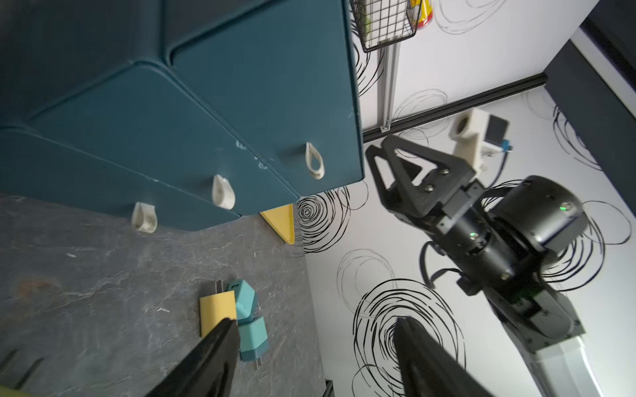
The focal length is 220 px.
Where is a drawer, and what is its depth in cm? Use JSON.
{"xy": [268, 68], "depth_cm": 9.8}
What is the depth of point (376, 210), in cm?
79.7
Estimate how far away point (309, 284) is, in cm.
71.1
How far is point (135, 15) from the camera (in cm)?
8.5
